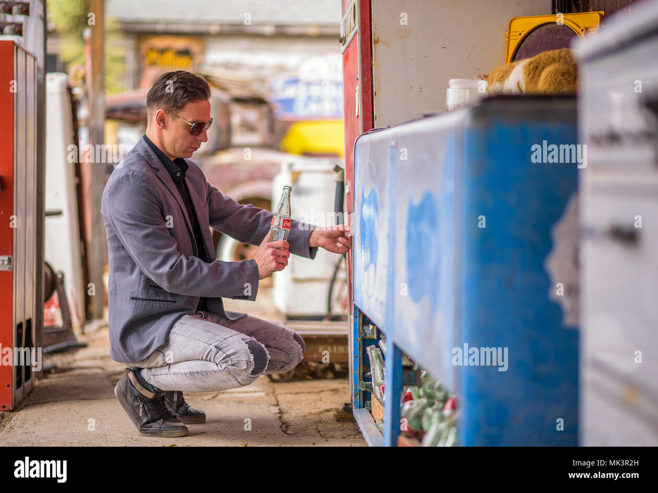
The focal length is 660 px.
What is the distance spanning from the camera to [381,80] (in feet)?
11.0

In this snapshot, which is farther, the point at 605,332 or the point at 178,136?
the point at 178,136

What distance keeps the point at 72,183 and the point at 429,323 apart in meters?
4.81

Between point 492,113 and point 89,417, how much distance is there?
2904mm

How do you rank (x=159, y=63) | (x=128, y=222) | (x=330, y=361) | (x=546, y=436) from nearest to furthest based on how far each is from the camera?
(x=546, y=436)
(x=128, y=222)
(x=330, y=361)
(x=159, y=63)

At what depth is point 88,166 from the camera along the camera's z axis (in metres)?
7.43

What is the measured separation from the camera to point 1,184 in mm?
3678

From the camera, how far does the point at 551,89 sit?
228 centimetres

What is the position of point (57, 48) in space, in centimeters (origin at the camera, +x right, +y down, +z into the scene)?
(-547, -399, 1333)

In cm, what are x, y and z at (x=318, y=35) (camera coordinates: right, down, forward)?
(-23, -460, 1444)

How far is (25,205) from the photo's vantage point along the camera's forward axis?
392cm

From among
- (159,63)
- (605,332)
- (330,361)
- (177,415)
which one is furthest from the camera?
(159,63)

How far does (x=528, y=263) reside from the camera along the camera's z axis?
1779mm

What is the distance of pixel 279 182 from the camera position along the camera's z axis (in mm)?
6545

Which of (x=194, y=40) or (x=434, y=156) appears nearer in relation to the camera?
(x=434, y=156)

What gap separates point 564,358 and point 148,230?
74.4 inches

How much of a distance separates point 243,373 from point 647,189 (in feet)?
6.96

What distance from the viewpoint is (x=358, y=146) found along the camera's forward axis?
3.23m

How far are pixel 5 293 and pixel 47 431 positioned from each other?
2.73 feet

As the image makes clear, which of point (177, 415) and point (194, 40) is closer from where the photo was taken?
point (177, 415)

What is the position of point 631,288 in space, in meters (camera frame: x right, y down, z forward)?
(0.60, 0.08, 1.33)

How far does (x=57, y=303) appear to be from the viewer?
596cm
